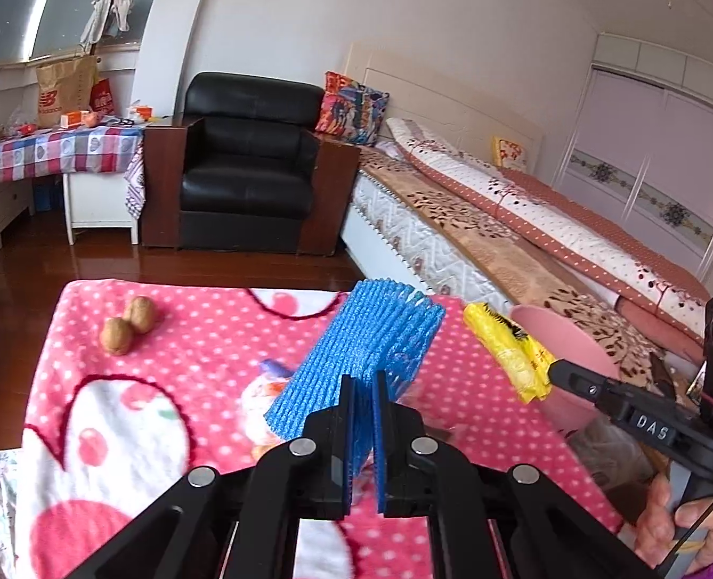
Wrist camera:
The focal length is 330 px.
- What is the depth value of the spot at pixel (602, 316)?
- 0.57 meters.
- Give me the range from the camera to the spot at pixel (454, 464).
- 0.07 meters.
- how far away is the spot at pixel (559, 143) from the camera in this shot
- 2.42 meters.
- Which is farther from the spot the photo was taken from, the spot at pixel (376, 18) or the spot at pixel (505, 103)?
- The spot at pixel (505, 103).
- So how far is the spot at pixel (505, 103) from the spot at pixel (454, 464)?
- 2.72 meters.
- I'd like the distance from the camera to the spot at pixel (574, 159).
- 2.50 meters.
- What's the distance from my viewpoint to the spot at pixel (347, 283)?
- 1.41 meters.
